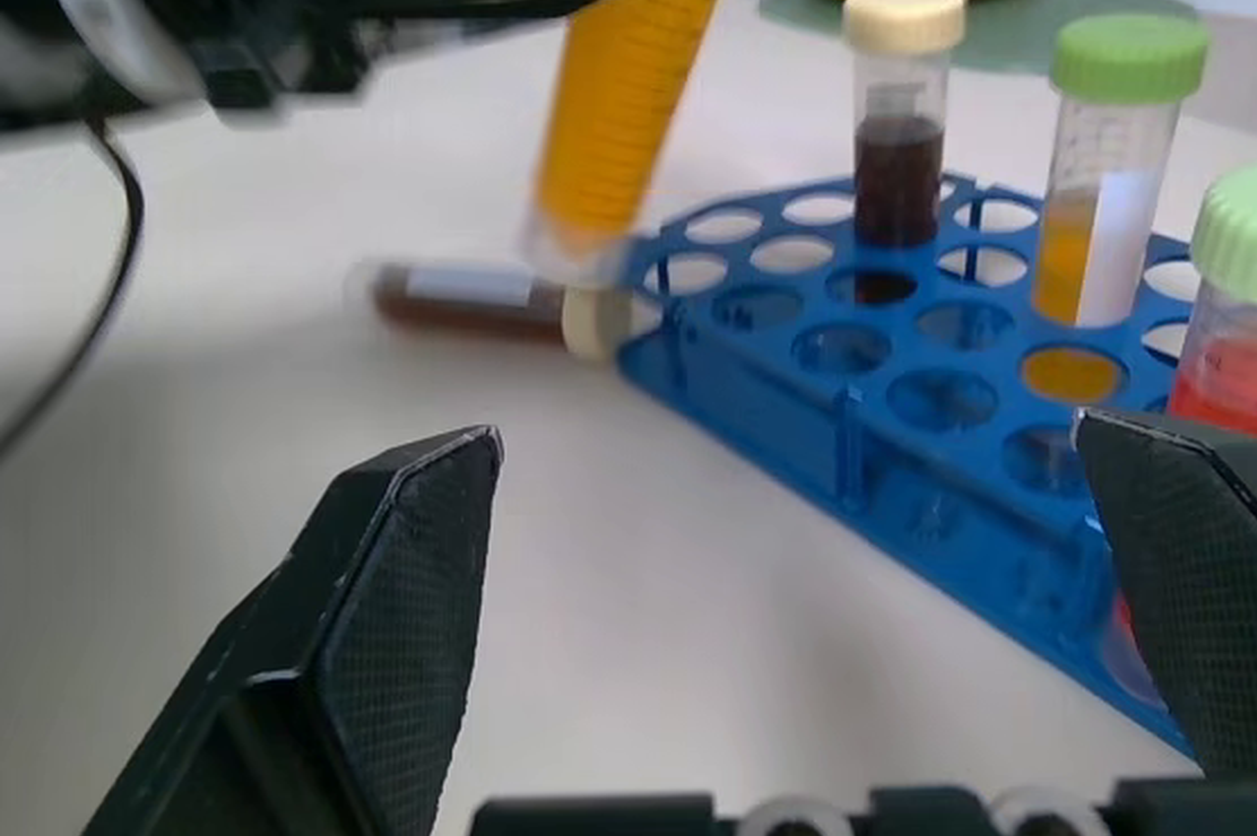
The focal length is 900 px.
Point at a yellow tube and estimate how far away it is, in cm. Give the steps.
Location: (629, 53)
Endpoints: (564, 60), (677, 101)
Size in pixels = √((677 - 564)² + (101 - 60)²) = 120 px
True size ≈ 2.7 cm
Distance = focal length · true size / size in pixels = 900 · 2.7 / 120 = 20.2 cm
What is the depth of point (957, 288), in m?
0.26
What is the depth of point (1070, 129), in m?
0.22
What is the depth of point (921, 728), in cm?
19.9
